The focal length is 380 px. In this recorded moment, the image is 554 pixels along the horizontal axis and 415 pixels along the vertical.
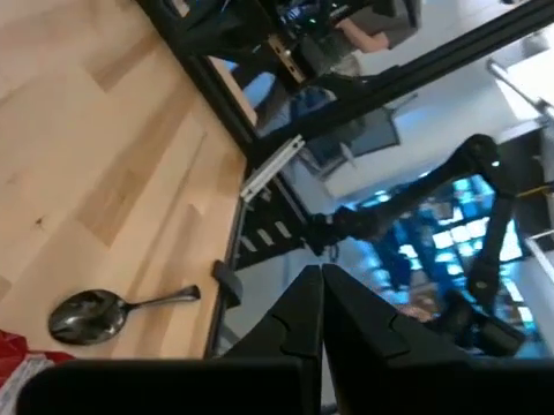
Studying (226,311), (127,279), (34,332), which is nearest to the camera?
(34,332)

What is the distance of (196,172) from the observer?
1.658 ft

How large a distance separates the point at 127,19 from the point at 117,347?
42.0cm

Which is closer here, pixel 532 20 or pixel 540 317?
pixel 532 20

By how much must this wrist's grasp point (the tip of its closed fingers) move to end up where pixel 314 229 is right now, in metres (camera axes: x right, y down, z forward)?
(0.067, 0.029, 0.695)

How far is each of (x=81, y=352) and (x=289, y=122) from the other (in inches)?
19.79

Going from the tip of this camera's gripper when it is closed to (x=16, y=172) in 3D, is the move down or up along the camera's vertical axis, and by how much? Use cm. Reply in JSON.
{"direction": "up", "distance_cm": 4.6}

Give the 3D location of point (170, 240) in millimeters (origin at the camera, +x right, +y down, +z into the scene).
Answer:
(-113, 35, 400)

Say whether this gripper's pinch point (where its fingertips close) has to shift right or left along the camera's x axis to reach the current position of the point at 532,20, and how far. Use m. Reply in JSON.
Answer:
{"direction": "right", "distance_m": 0.353}

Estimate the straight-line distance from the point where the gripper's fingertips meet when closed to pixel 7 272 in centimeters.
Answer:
23.1

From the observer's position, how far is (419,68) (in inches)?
22.61

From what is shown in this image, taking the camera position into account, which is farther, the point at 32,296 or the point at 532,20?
the point at 532,20

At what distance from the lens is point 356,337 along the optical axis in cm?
6.8

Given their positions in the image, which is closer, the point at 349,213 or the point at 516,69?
the point at 349,213

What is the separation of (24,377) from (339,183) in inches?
165.15

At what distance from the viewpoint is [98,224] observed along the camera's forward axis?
324mm

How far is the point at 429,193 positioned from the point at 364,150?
248.5 centimetres

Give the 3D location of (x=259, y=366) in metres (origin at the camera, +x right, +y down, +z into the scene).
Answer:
(-0.002, 0.015, 0.034)

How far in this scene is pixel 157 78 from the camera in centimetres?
51.0

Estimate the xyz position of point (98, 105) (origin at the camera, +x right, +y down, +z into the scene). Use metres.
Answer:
(-0.180, -0.103, 0.383)

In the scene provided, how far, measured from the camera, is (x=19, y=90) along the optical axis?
0.305 metres

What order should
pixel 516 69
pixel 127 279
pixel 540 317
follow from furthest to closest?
pixel 540 317
pixel 516 69
pixel 127 279

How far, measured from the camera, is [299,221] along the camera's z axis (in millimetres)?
757

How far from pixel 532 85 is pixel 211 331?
405.3 cm

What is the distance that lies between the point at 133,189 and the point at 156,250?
66mm

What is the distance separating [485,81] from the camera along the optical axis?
367.8cm

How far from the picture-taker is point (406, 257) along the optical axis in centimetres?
427.1
